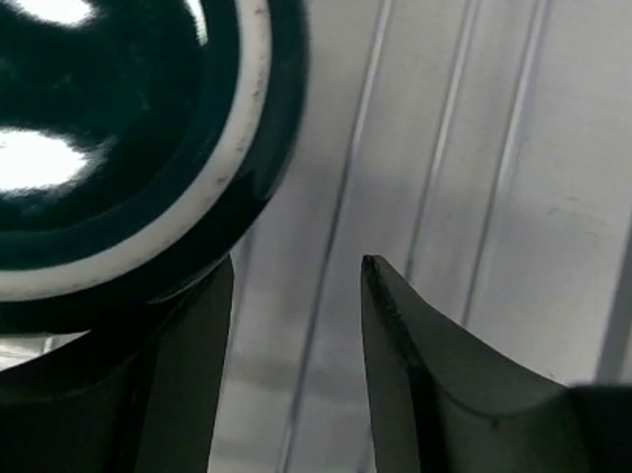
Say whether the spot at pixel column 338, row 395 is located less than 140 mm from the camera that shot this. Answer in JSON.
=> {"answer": false}
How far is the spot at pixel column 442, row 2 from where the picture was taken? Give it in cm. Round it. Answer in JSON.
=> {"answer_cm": 22}
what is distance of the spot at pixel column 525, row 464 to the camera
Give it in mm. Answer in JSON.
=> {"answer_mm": 44}
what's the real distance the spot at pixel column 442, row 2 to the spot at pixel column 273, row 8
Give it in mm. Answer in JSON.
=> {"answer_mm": 153}
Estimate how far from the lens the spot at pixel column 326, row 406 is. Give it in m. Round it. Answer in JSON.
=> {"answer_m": 0.23}
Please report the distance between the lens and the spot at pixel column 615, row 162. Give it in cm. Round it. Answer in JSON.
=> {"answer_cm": 24}
